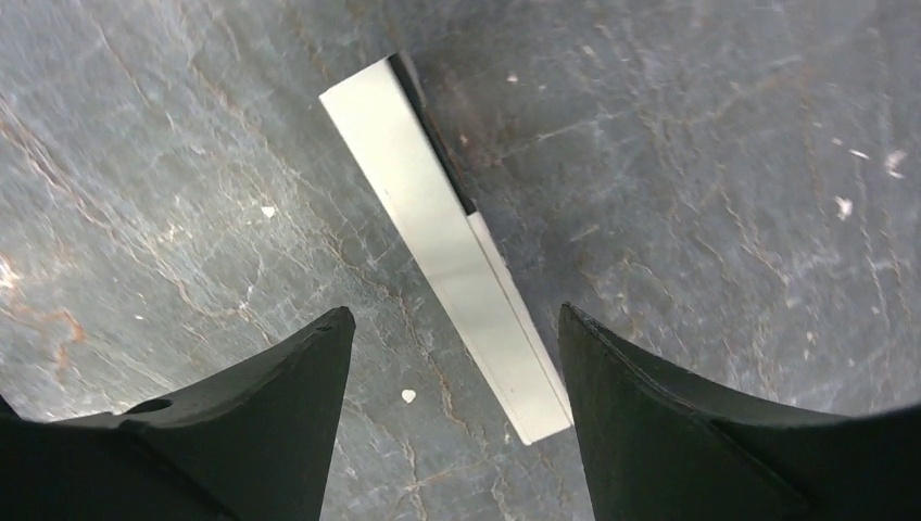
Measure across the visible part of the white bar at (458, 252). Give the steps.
Physical size: about 2.4 cm
Endpoints: (423, 273), (489, 234)
Size in the image = sqrt((489 - 423)^2 + (273 - 234)^2) = 77 px
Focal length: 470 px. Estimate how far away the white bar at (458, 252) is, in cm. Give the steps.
Distance from the camera = focal length * physical size / size in the image = 470 * 2.4 / 77 = 14.6 cm
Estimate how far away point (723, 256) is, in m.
0.20
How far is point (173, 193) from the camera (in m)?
0.16
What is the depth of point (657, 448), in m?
0.07
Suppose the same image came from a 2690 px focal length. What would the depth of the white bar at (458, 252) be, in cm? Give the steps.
Distance from the camera = focal length * physical size / size in the image = 2690 * 2.4 / 77 = 83.8 cm
